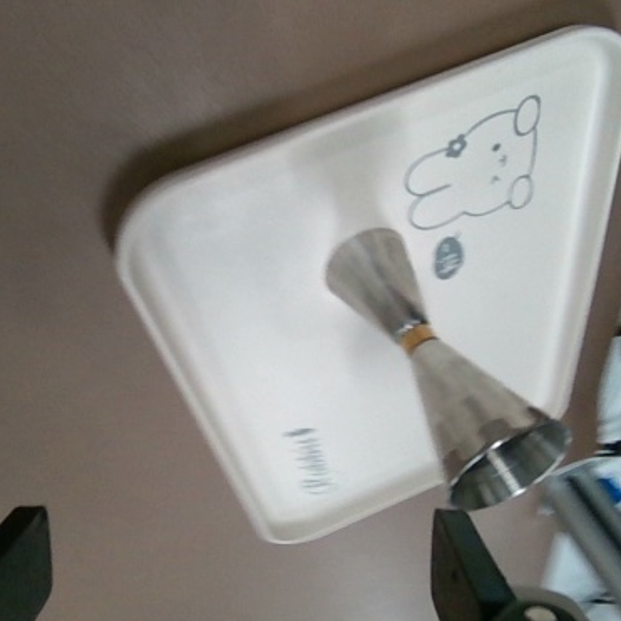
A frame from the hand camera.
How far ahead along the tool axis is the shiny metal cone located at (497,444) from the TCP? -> About 4.7 cm along the axis.
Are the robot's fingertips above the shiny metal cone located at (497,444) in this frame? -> No.
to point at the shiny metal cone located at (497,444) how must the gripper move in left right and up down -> 8.1 cm right and 1.2 cm up to line up with the shiny metal cone located at (497,444).
